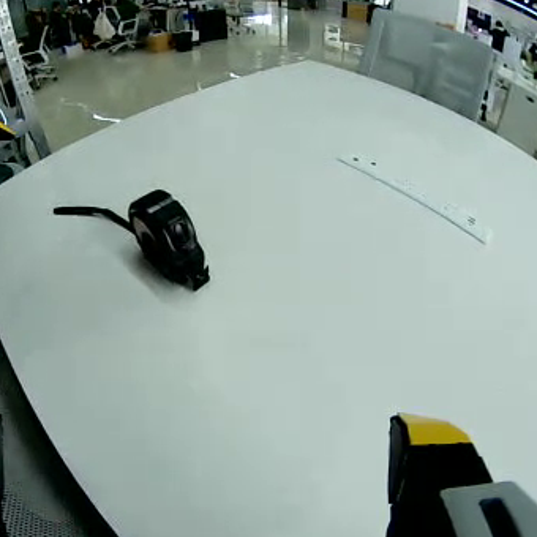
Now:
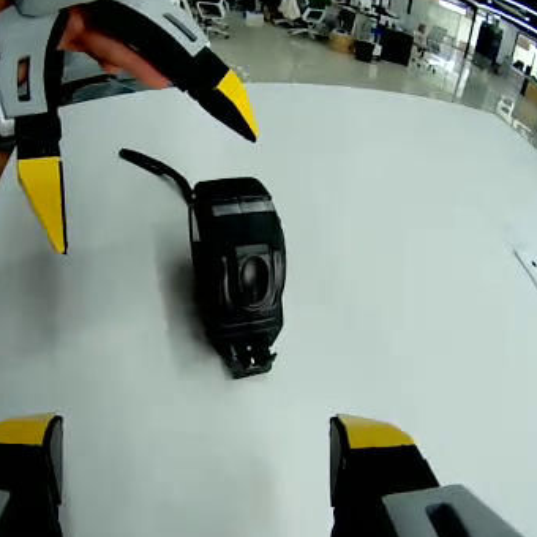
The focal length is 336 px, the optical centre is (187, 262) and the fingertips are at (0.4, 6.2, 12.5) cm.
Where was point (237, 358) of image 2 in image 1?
[191, 280]
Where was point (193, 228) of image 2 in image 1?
[137, 228]
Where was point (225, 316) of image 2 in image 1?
[175, 258]
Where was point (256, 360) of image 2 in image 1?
[200, 275]
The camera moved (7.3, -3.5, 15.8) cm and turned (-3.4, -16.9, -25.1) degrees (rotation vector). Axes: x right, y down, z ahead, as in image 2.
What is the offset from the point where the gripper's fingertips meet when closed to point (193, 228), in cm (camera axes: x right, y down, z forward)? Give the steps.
Match in image 1: (137, 228)
Lens distortion: small
Corrected for the turn = (137, 228) rotated by (3.4, 16.9, 25.1) degrees = (258, 211)
Shift in x = 258 - 193 = 65 px
Pixels from centre = 258 - 187 = 71 px
Depth = (focal length * move right - pixels from centre * move ahead) / shift = (336 * 7.3 - 71 * 15.8) / 65 = (2452.8 - 1121.8) / 65 = 1331 / 65 = 20.5 cm
Right of the camera = (x - centre x) * depth / focal length = (193 - 187) * 20.5 / 336 = 0.4 cm
Down from the camera = (y - centre y) * depth / focal length = (228 - 262) * 20.5 / 336 = -2.1 cm
Offset = (right, down, depth) - fingertips = (0.4, -2.1, 20.5) - (0.4, 6.2, 12.5) = (0.0, -8.3, 8.0) cm
If I closed now, would that point be between the fingertips? no
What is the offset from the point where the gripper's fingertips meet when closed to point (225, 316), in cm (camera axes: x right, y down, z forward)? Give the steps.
Match in image 1: (175, 258)
Lens distortion: small
Corrected for the turn = (175, 258) rotated by (3.4, 16.9, 25.1) degrees = (280, 255)
Shift in y = 255 - 316 = -61 px
Pixels from centre = 255 - 262 = -7 px
Depth = (focal length * move down - pixels from centre * move ahead) / shift = (336 * (-3.5) - (-7) * 15.8) / (-61) = (-1176 - (-110.6)) / (-61) = -1065.4 / (-61) = 17.5 cm
Right of the camera = (x - centre x) * depth / focal length = (225 - 187) * 17.5 / 336 = 2.0 cm
Down from the camera = (y - centre y) * depth / focal length = (316 - 262) * 17.5 / 336 = 2.8 cm
Offset = (right, down, depth) - fingertips = (2.0, 2.8, 17.5) - (0.4, 6.2, 12.5) = (1.6, -3.4, 5.0) cm
If I closed now, would that point be between the fingertips? no
